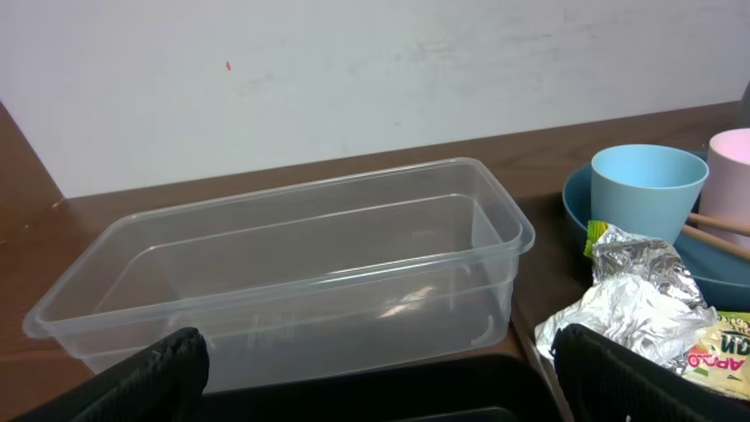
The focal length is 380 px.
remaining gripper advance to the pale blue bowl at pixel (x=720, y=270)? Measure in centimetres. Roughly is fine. Approx. 18 centimetres.
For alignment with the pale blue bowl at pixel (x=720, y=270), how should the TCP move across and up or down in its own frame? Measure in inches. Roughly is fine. Right by 11 inches / down by 4 inches.
